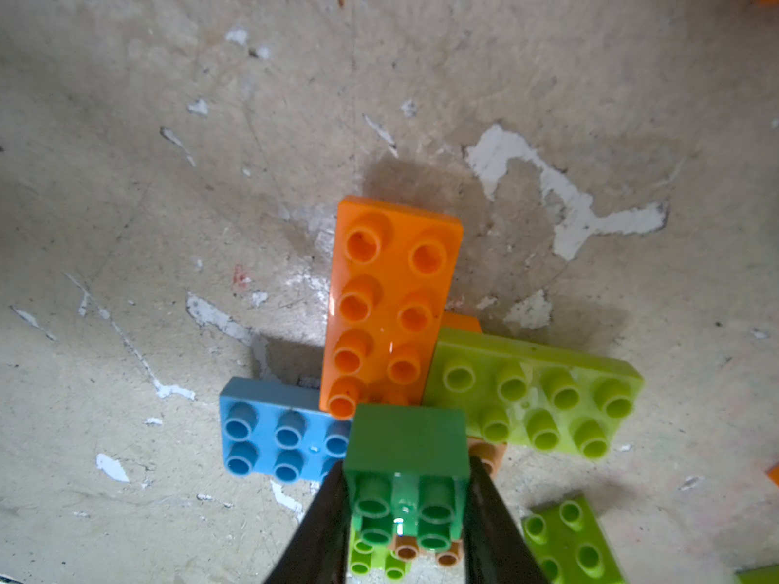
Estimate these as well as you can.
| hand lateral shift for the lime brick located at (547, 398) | 43mm to the right |
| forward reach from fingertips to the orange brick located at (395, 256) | 17mm |
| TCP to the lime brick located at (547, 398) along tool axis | 13mm |
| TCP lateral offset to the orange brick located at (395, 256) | 2mm to the left |
